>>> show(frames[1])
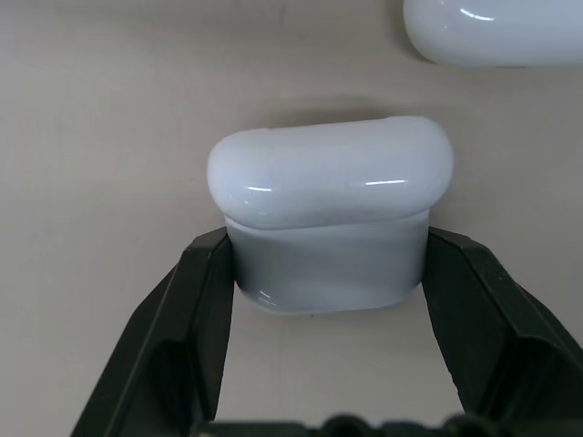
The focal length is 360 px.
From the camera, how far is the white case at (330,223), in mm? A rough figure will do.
79 millimetres.

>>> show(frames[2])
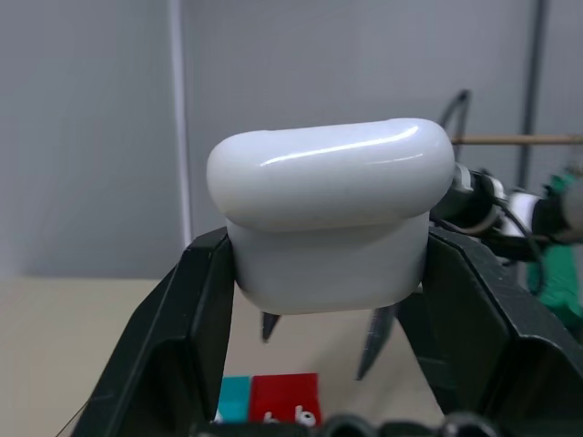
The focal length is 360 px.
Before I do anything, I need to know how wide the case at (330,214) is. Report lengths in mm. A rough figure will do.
47 millimetres.

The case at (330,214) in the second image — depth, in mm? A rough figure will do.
74 millimetres.

